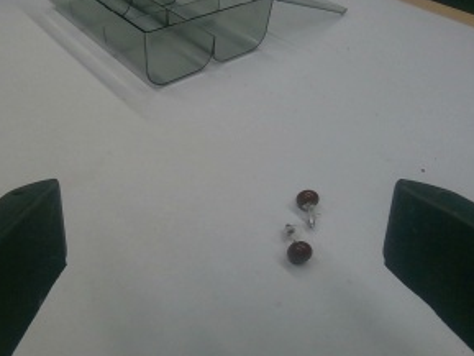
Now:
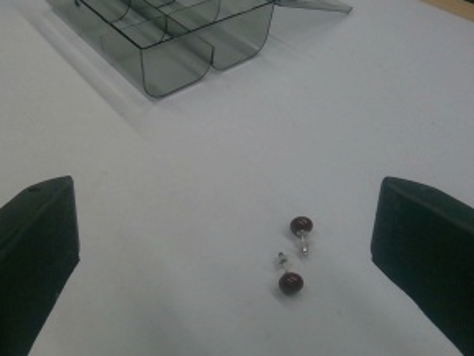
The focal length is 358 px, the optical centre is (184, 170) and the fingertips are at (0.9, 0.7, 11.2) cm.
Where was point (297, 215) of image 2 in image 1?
[303, 189]
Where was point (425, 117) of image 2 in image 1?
[426, 109]
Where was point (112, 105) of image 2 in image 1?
[114, 93]
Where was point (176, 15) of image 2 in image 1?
[177, 10]
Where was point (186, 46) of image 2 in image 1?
[187, 38]
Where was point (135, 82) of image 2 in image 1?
[137, 71]
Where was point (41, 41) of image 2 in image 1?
[44, 36]
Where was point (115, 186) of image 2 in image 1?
[118, 165]
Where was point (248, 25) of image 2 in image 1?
[247, 23]
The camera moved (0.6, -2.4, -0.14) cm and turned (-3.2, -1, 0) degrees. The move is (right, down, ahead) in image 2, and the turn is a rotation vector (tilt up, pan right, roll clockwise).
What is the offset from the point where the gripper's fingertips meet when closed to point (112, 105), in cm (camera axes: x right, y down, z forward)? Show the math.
Same point in image 1: (114, 93)
Lens distortion: small
Corrected for the turn = (114, 93) rotated by (3.2, 1, 0) degrees = (120, 72)
Disparity in y = 72 - 105 = -33 px
Pixels from centre = 72 - 170 = -98 px
Depth = (focal length · move down - pixels from centre · move ahead) / disparity = (358 · (-2.4) - (-98) · (-0.14)) / (-33) = (-859.2 - 13.72) / (-33) = -872.92 / (-33) = 26.5 cm
Right of the camera = (x - centre x) · depth / focal length = (112 - 184) · 26.5 / 358 = -5.3 cm
Down from the camera = (y - centre y) · depth / focal length = (105 - 170) · 26.5 / 358 = -4.8 cm
From the fingertips = (right, down, depth) - fingertips = (-5.3, -4.8, 26.5) - (0.9, 0.7, 11.2) = (-6.2, -5.5, 15.3) cm
Would closing now pinch that exact spot? no
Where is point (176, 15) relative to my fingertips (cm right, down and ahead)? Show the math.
Same point in image 1: (177, 10)
Lens distortion: small
Corrected for the turn = (177, 10) rotated by (3.2, 1, 0) degrees = (183, -15)
Disparity in y = -15 - 15 = -30 px
Pixels from centre = -15 - 170 = -185 px
Depth = (focal length · move down - pixels from centre · move ahead) / disparity = (358 · (-2.4) - (-185) · (-0.14)) / (-30) = (-859.2 - 25.9) / (-30) = -885.1 / (-30) = 29.5 cm
Right of the camera = (x - centre x) · depth / focal length = (176 - 184) · 29.5 / 358 = -0.7 cm
Down from the camera = (y - centre y) · depth / focal length = (15 - 170) · 29.5 / 358 = -12.8 cm
From the fingertips = (right, down, depth) - fingertips = (-0.7, -12.8, 29.5) - (0.9, 0.7, 11.2) = (-1.6, -13.5, 18.3) cm
Would closing now pinch that exact spot? no
